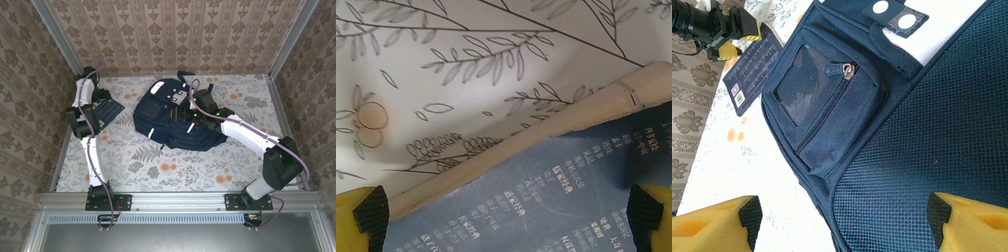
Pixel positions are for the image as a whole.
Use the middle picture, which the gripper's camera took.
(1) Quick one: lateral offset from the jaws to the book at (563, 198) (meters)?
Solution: Looks like 0.018 m to the right.
